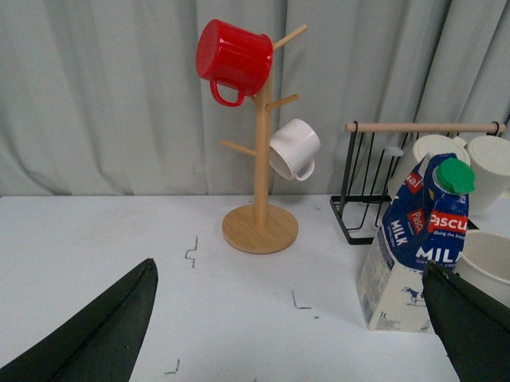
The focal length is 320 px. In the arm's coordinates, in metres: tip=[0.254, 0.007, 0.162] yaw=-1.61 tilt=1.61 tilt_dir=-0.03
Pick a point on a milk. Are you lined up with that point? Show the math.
Milk: pixel (418, 247)
Going straight down, the gripper lands: below the picture
Offset right in the picture ≈ 0.144 m
Offset up in the picture ≈ 0.153 m
Picture right, in the arm's axes = (cos(yaw), sin(yaw)) = (cos(-1.61), sin(-1.61)) = (-0.039, -0.999)
Picture up, in the arm's axes = (-sin(yaw), cos(yaw)) = (0.999, -0.039)
Move = offset right × picture right + offset up × picture up = 0.144 × (-0.039, -0.999) + 0.153 × (0.999, -0.039) = (0.147, -0.150) m
New position = tip + move = (0.254, 0.007) + (0.147, -0.150) = (0.401, -0.143) m
Distance to move = √(0.147² + (-0.150)²) = 0.210 m
Lined up (within 0.02 m)? 0.210 ≥ 0.02, so no
